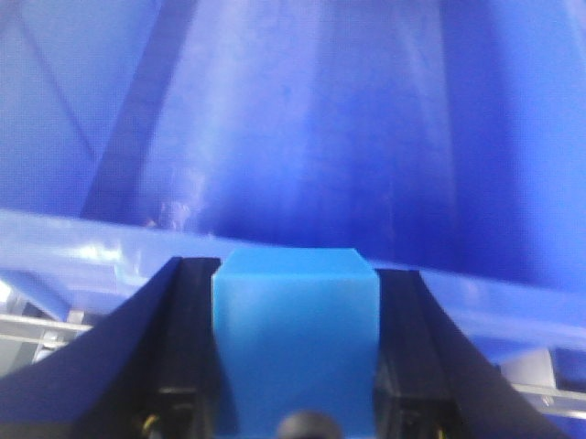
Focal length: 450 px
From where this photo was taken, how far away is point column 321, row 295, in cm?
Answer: 9.0cm.
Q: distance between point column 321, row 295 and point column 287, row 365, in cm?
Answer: 1.6cm.
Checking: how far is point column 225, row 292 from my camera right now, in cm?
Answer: 8.8cm.
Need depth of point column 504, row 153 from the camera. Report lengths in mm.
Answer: 336mm.
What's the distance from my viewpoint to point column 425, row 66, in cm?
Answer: 47.7cm.
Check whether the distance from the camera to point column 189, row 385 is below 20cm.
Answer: Yes.
